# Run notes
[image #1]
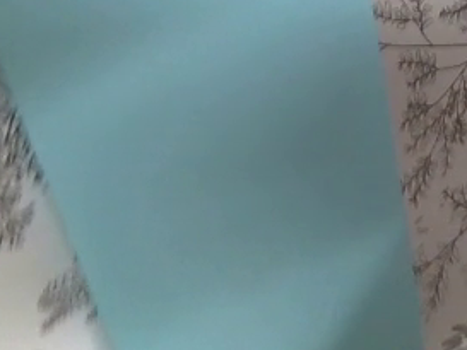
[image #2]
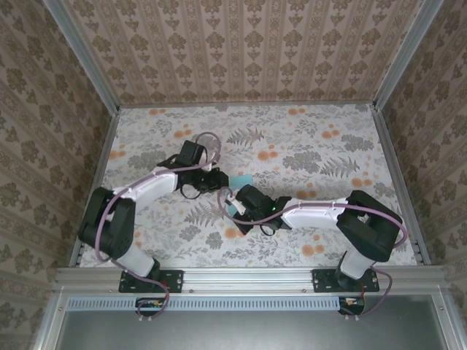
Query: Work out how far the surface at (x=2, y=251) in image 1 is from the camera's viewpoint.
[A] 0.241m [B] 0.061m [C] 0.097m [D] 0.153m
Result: D
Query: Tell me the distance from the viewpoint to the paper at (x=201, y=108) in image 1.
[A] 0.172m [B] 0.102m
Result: A
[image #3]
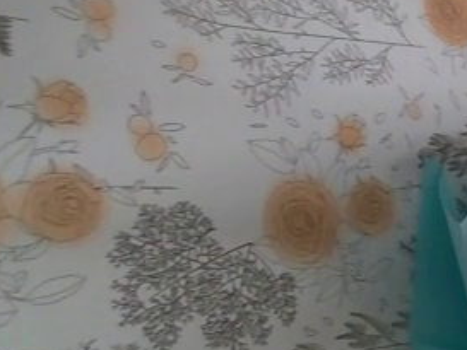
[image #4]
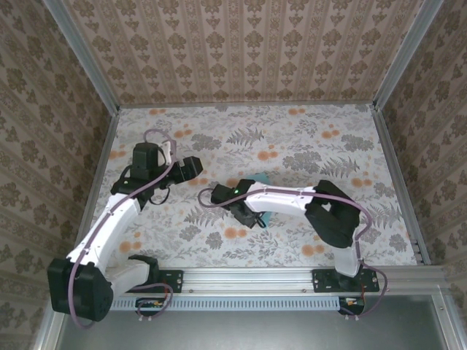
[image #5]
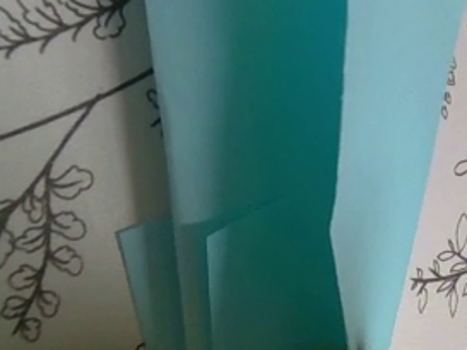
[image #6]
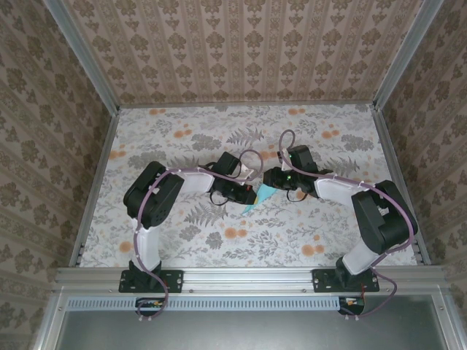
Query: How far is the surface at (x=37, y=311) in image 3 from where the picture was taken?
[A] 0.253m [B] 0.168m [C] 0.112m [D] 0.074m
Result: A
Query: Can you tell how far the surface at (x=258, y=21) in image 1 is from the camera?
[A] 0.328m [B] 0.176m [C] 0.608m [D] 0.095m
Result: B
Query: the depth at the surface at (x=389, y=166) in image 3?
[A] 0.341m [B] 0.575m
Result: A
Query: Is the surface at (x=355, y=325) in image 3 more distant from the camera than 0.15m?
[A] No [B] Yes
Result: B
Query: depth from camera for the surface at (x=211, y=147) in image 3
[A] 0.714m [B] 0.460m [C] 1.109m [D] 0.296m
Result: D
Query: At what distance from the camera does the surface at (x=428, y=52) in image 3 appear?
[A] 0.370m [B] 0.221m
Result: A
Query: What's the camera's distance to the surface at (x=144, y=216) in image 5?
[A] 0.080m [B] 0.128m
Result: A
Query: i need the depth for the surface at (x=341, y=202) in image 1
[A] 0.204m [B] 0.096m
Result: A
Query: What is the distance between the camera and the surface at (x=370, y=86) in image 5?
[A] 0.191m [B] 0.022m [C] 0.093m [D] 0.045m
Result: C
